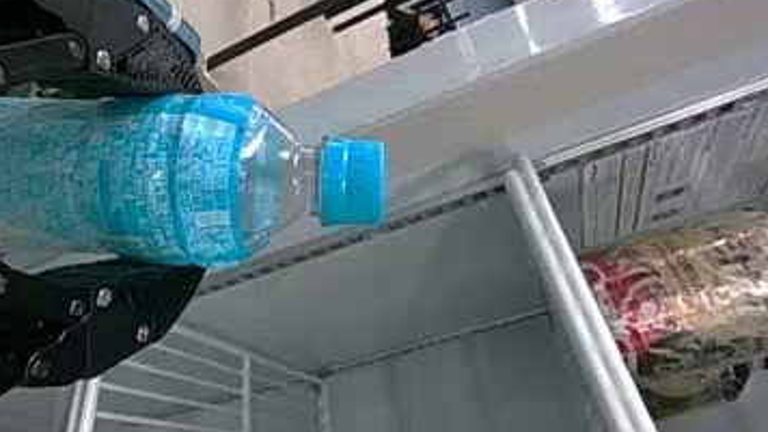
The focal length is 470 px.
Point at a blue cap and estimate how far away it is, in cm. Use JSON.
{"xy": [352, 180], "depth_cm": 16.4}
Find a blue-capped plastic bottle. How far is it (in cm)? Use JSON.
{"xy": [167, 180], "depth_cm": 14.0}
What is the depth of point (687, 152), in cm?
29.1
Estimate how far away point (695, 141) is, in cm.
28.1
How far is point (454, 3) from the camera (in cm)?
422.2
